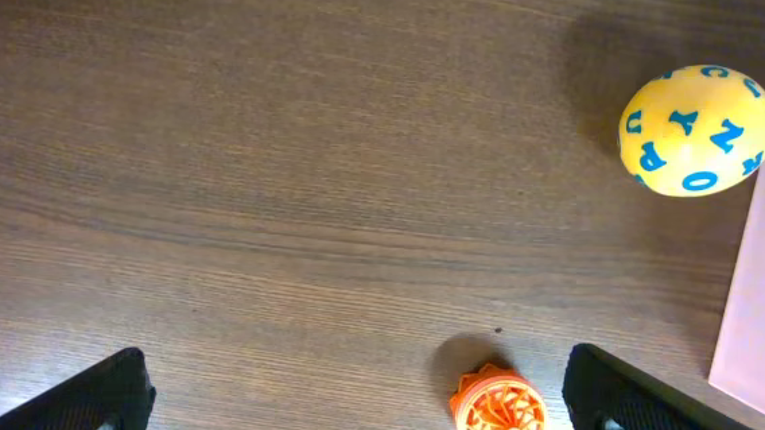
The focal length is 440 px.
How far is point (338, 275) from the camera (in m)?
0.260
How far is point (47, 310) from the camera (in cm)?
25.5
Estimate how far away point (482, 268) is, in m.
0.263
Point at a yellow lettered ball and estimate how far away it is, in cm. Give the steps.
Position in the image: (698, 127)
Opposite edges: (690, 66), (704, 194)
Apparent size = √((704 − 690)² + (194 − 66)²) = 129 px
Physical size ≈ 6.4 cm
Distance from the camera = focal length × physical size / apparent size = 440 × 6.4 / 129 = 21.8 cm
